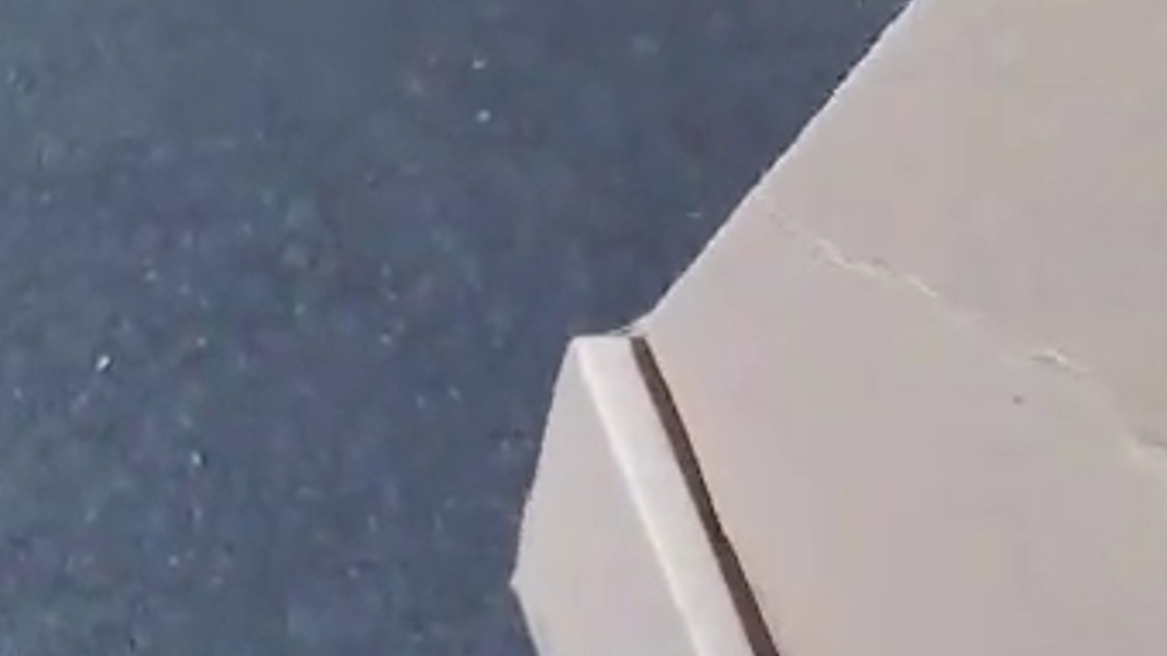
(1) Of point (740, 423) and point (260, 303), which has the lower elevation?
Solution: Point (260, 303)
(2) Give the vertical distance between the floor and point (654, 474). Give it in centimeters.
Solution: 8.4 centimeters
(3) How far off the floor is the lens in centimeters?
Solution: 27.0 centimeters
